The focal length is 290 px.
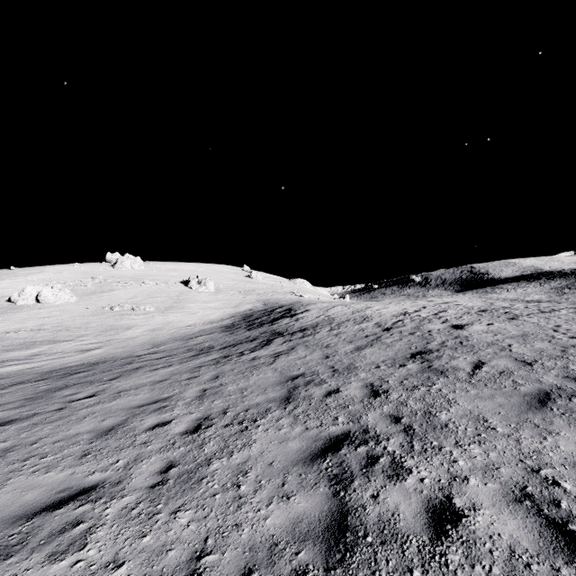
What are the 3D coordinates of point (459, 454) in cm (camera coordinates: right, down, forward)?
(247, 240, 414)

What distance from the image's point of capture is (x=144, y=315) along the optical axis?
126ft

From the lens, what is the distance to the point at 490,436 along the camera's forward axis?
14.7 feet

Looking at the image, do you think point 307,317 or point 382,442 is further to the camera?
point 307,317

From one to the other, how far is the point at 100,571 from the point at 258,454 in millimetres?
2347

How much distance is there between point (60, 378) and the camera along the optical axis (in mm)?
13203

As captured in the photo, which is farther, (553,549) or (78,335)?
(78,335)

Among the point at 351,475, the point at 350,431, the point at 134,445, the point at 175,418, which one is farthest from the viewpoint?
the point at 175,418

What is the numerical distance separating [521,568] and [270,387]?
637 centimetres

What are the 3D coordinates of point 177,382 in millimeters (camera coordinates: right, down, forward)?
(-3921, 3345, 10242)

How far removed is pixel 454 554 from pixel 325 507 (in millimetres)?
1379

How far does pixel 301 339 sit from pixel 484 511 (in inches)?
482

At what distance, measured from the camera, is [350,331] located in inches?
606

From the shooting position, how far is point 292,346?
1402cm

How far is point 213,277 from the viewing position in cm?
7488

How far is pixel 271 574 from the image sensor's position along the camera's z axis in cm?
274

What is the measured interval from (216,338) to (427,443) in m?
18.3

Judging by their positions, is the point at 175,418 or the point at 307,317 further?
the point at 307,317

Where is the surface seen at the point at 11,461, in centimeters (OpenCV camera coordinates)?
(-538, 336, 559)

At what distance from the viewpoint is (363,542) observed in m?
2.96

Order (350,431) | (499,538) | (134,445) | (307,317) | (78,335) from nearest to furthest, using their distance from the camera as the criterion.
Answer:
(499,538) < (350,431) < (134,445) < (307,317) < (78,335)

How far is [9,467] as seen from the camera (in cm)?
535

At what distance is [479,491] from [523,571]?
3.21 ft
